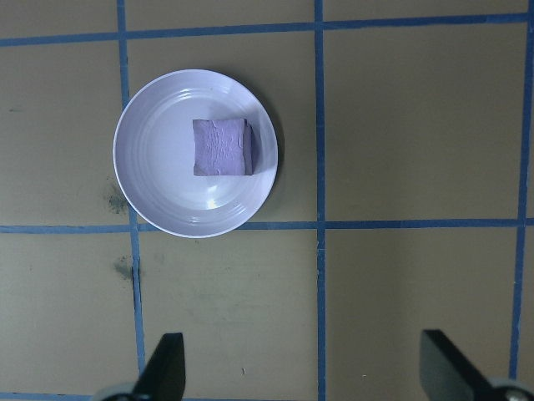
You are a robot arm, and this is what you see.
Q1. Can I get the width of the small matte purple foam cube, in inches?
A1. 2.4

Q2. Tell me the distance between the camera and the small matte purple foam cube. Answer in inches.
A2. 16.4

